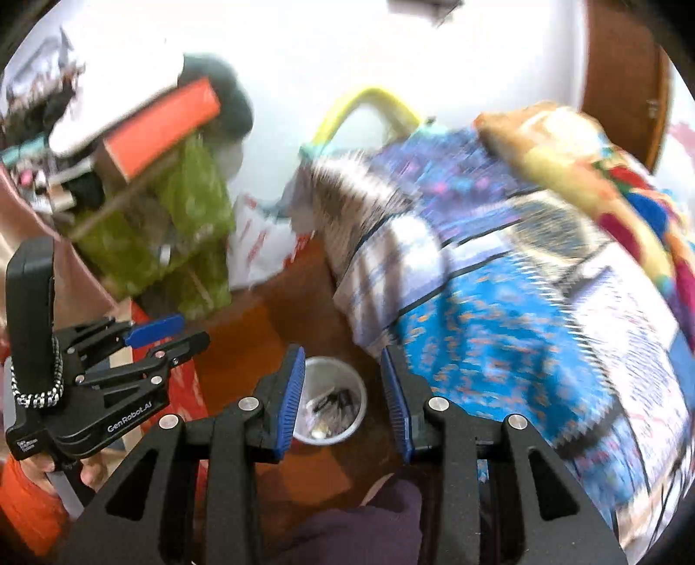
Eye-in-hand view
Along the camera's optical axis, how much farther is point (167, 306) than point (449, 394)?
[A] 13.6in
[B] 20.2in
B
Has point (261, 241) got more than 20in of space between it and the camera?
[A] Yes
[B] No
A
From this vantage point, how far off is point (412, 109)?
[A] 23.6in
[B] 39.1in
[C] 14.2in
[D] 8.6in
B
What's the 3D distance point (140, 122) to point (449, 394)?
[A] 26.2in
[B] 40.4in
A
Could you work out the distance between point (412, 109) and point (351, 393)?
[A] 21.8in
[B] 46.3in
B
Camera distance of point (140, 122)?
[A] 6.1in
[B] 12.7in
B
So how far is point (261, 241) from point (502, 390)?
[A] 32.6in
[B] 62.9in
A
